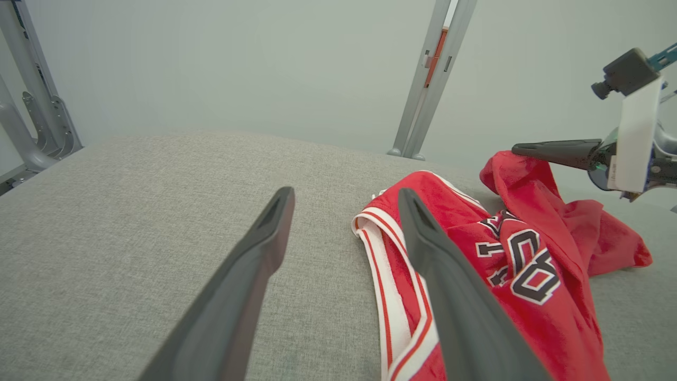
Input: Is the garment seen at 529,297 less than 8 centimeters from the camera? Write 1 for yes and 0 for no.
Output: 0
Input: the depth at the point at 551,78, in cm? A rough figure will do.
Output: approximately 61 centimeters
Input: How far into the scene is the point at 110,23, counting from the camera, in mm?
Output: approximately 606 millimeters
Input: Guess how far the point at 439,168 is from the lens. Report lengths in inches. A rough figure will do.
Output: approximately 17 inches
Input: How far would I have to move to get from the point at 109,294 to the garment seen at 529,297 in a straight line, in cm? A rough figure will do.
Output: approximately 30 centimeters
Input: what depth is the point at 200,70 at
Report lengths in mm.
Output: approximately 662 millimeters
